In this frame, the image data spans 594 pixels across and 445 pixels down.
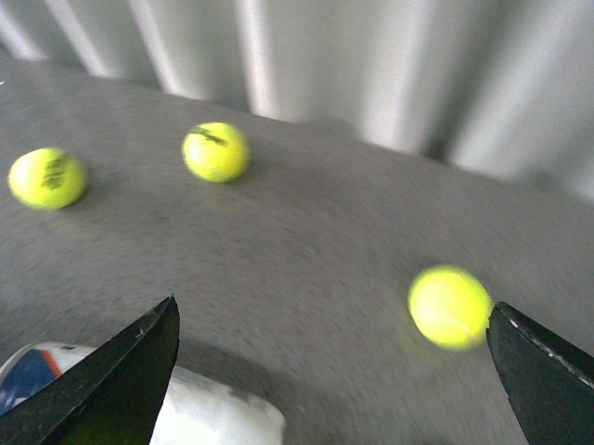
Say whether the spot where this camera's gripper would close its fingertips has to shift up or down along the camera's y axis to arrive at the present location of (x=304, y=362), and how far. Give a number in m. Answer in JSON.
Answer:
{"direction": "down", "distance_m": 0.103}

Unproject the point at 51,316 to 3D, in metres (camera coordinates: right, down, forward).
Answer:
(-0.250, 0.091, 0.372)

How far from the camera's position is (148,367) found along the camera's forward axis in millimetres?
83

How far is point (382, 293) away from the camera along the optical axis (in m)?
0.374

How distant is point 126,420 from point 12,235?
46.9cm

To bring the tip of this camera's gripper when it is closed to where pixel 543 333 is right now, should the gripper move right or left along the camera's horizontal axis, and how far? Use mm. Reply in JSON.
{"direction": "right", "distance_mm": 49}

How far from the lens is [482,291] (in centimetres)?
31.1

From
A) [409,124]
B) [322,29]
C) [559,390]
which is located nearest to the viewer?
[559,390]

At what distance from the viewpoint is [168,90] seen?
56.8cm

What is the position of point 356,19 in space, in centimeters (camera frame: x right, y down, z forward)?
(6.4, -22.5, 39.6)

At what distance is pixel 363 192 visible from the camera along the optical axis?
450 millimetres

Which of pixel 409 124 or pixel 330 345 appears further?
pixel 409 124

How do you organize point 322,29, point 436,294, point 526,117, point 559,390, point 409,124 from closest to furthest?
point 559,390 < point 436,294 < point 526,117 < point 322,29 < point 409,124

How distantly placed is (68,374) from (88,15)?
0.597m

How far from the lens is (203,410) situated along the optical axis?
267mm

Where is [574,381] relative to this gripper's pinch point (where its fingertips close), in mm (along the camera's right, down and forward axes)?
(47, 8, -28)

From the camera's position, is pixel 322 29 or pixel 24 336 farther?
pixel 322 29

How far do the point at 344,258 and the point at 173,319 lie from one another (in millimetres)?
314

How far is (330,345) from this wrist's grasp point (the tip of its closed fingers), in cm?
26.3

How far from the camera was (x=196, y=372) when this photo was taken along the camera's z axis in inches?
13.31

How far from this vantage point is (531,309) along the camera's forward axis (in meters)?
0.360

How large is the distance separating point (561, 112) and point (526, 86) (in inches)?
2.37

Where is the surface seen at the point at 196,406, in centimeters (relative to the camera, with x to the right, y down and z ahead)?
(-7.4, 13.2, 26.9)

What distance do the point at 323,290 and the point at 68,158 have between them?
33.9 centimetres

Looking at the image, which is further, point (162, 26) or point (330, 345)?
point (162, 26)

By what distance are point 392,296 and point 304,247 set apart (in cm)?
10.6

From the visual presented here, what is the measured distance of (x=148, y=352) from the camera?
83 millimetres
